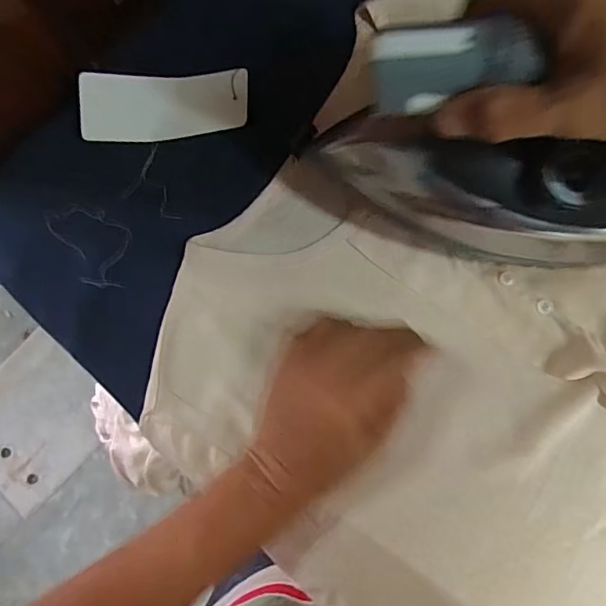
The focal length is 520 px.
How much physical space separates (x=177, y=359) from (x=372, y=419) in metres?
0.143

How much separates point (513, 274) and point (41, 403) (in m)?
1.188

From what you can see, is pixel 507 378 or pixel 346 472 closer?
pixel 346 472

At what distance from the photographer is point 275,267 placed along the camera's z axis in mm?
367

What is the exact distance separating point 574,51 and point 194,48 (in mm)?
378

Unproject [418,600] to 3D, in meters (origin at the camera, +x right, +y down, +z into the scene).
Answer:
(0.073, 0.189, 0.332)

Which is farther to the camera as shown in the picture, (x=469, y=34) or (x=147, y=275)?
(x=147, y=275)

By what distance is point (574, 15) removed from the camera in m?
0.175

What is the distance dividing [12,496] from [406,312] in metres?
1.168

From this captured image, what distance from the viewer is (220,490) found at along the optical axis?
0.285 meters

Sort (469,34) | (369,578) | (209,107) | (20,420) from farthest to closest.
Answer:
(20,420), (209,107), (369,578), (469,34)

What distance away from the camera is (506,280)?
1.153 feet

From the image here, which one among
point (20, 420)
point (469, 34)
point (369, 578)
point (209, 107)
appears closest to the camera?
point (469, 34)

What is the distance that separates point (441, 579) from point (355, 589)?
0.181 ft

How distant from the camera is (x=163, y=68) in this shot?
45.6 cm

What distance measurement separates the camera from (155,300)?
1.171ft

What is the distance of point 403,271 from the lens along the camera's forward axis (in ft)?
1.180

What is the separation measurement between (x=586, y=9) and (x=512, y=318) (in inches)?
8.38

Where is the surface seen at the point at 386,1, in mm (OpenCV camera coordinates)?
(59, -214, 372)

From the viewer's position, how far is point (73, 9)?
37.8 cm

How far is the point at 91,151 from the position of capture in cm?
37.2

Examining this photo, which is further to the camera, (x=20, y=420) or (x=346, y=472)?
(x=20, y=420)

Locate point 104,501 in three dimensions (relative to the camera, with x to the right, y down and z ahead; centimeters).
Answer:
(-44.4, 44.6, 117.3)
